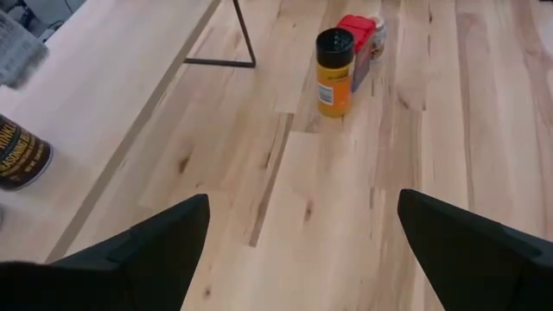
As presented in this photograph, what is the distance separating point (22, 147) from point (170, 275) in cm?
22.5

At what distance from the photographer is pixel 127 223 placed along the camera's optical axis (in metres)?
0.361

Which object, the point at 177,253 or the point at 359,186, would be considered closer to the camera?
the point at 177,253

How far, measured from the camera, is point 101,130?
0.245 m

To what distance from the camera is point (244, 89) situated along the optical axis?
17.87 inches

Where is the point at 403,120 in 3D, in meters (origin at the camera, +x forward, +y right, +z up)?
(0.379, 0.170, 0.052)

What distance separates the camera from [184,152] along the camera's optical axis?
406mm

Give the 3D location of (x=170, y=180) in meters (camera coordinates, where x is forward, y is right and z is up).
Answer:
(0.385, -0.149, -0.030)

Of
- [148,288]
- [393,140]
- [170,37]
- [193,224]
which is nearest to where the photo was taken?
[148,288]

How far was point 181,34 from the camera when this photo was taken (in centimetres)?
30.3

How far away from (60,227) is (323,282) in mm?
238

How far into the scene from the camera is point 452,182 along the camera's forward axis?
1.068ft

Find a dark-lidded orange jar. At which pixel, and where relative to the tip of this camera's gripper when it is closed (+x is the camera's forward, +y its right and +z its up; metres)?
(333, 71), offset (0.218, 0.055, 0.121)

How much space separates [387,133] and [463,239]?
0.321 meters

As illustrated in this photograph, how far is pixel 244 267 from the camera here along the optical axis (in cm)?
31.2

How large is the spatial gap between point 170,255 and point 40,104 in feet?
0.995

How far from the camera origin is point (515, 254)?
60mm

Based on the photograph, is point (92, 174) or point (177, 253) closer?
point (177, 253)
